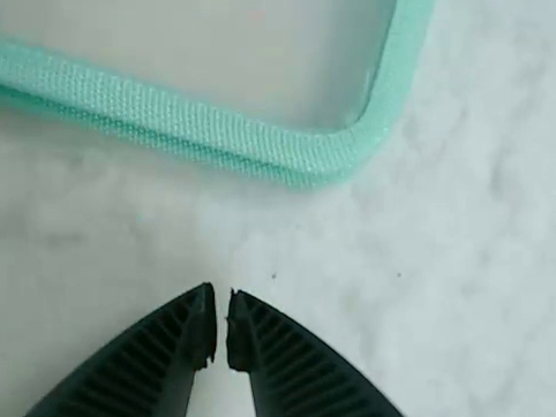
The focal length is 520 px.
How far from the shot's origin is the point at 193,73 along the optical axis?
151 millimetres

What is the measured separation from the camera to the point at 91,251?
0.142 meters

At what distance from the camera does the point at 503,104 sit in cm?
16.0

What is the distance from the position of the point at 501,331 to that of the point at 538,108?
0.067 metres

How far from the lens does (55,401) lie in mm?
91

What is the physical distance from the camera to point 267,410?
0.326 feet

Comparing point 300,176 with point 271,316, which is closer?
point 271,316

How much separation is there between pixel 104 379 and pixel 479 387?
10.2cm

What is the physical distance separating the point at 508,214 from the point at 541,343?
0.124 feet

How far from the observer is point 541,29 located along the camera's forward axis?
0.166 m

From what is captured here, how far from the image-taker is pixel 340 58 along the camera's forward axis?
0.156m

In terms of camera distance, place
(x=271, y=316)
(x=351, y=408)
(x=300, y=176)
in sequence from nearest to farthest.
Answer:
(x=351, y=408), (x=271, y=316), (x=300, y=176)

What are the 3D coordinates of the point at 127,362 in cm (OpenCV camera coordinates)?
(-3.1, 3.1, 10.4)

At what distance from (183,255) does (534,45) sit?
0.123 meters

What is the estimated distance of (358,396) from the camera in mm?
97

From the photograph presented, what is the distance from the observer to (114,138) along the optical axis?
14.7 centimetres

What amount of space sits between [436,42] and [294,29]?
1.69 inches

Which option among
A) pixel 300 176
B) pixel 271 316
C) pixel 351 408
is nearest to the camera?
pixel 351 408

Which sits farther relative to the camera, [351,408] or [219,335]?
[219,335]

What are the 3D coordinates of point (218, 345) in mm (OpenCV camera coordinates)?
(-16, 37, 137)

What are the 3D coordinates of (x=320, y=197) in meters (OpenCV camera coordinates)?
(0.012, -0.003, 0.149)

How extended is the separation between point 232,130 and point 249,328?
55 mm
